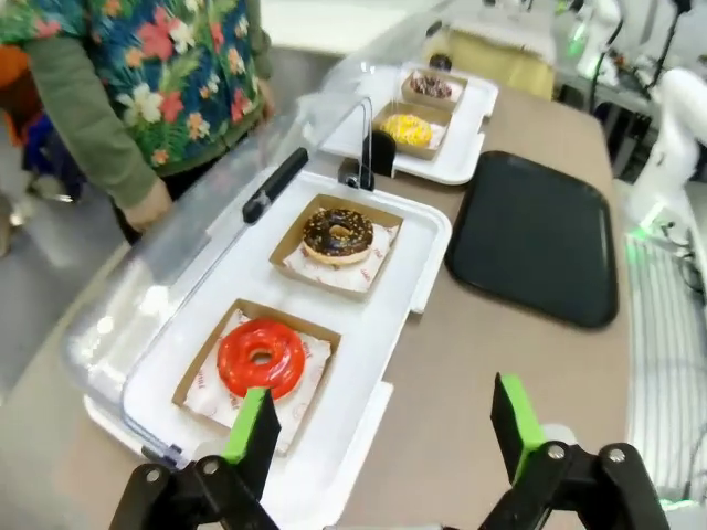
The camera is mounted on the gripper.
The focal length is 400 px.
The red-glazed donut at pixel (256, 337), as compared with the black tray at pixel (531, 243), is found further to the left in the image.
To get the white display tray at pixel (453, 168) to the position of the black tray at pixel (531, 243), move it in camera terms 0.097 m to the right, 0.137 m down and 0.100 m back.
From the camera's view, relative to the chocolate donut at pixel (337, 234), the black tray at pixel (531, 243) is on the right.
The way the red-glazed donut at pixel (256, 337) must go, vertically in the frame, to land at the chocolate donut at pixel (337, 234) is up.
